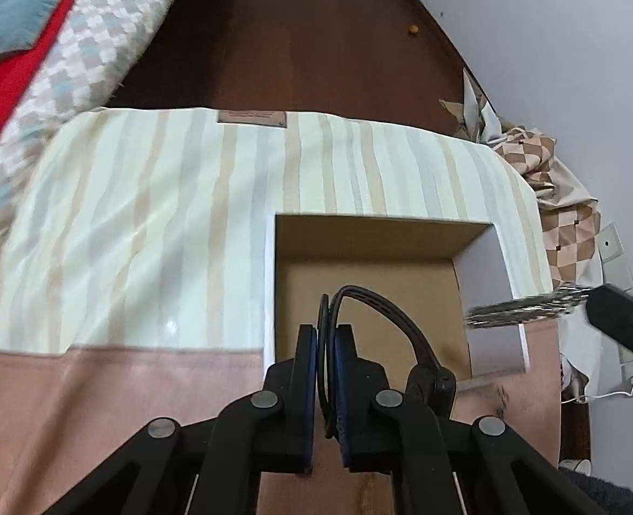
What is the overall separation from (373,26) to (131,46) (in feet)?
4.209

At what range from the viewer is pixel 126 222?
258 mm

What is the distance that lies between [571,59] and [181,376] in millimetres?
1128

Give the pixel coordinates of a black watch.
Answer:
[406, 328]

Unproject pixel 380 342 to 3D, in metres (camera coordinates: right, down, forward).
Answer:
(0.052, 0.069, 0.259)

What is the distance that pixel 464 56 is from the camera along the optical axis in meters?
1.147

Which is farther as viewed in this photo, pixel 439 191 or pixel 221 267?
pixel 439 191

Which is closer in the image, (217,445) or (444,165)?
(217,445)

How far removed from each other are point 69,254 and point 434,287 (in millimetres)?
330

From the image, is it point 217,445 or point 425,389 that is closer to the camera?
point 217,445

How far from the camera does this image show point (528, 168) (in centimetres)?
57.9

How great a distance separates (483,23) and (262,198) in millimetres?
1316

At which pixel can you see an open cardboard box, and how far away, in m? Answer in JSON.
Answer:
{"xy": [476, 232], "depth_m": 0.251}

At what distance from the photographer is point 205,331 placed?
0.240m

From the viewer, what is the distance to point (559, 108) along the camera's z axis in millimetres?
713

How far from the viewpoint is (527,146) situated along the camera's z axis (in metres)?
0.615

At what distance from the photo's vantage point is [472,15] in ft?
3.319

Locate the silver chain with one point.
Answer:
(520,309)

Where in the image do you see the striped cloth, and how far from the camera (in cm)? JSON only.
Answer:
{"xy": [146, 226], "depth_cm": 26.0}

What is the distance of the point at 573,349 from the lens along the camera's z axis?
1.800ft

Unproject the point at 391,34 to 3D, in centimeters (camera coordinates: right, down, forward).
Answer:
(34.9, -103.4, 126.7)
